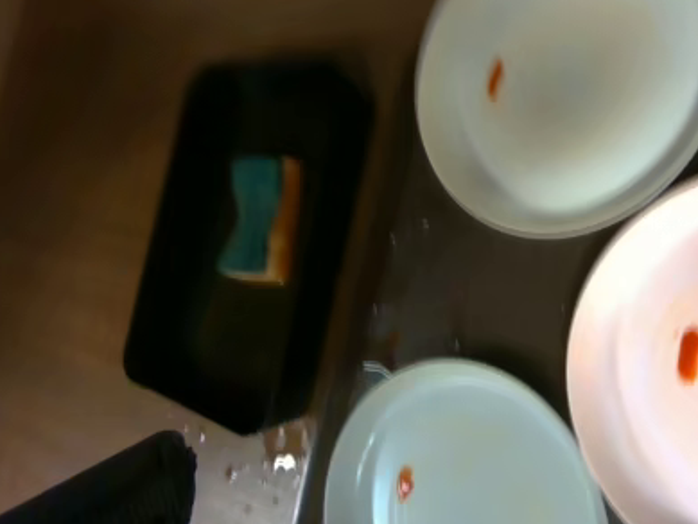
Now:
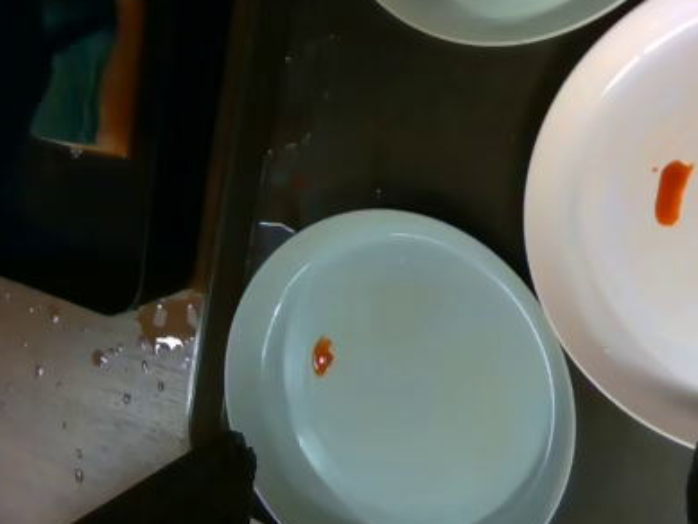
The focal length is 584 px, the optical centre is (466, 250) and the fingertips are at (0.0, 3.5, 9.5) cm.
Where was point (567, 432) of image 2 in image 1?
out of view
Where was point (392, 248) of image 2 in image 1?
[463, 393]
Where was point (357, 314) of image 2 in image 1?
[436, 450]
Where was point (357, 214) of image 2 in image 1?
[438, 363]
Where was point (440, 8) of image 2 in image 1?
[503, 202]
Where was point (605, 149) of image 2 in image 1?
[634, 318]
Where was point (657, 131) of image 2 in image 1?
[678, 304]
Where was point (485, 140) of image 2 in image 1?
[540, 306]
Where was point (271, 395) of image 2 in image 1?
[362, 515]
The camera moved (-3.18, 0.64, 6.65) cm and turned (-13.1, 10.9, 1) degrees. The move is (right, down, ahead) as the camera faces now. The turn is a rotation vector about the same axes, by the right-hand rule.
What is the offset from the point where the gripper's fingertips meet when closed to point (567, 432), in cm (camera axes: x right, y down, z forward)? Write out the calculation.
Match in image 1: out of view, so can't triangulate
Depth ≈ 26.0 cm
Right of the camera = (x − centre x) × depth / focal length = (567 − 466) × 26.0 / 584 = 4.5 cm
Down from the camera = (y − centre y) × depth / focal length = (432 − 250) × 26.0 / 584 = 8.1 cm
From the fingertips = (right, down, depth) − fingertips = (4.5, 8.1, 26.0) − (0.0, 3.5, 9.5) = (4.5, 4.6, 16.5) cm
Between the fingers? no
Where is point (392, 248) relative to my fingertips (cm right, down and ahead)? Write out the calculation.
Match in image 1: (463, 393)
Lens distortion: small
Corrected for the turn = (463, 393) rotated by (13.1, -10.9, -1) degrees = (353, 259)
Parallax in x = 353 − 392 = -39 px
Pixels from centre = 353 − 466 = -113 px
Depth = (focal length × move right − pixels from centre × move ahead) / parallax = (584 × (-3.18) − (-113) × 6.65) / (-39) = (-1857.12 − (-751.45)) / (-39) = -1105.67 / (-39) = 28.4 cm
Right of the camera = (x − centre x) × depth / focal length = (392 − 466) × 28.4 / 584 = -3.6 cm
Down from the camera = (y − centre y) × depth / focal length = (248 − 250) × 28.4 / 584 = -0.1 cm
From the fingertips = (right, down, depth) − fingertips = (-3.6, -0.1, 28.4) − (0.0, 3.5, 9.5) = (-3.6, -3.6, 18.9) cm
Between the fingers? no
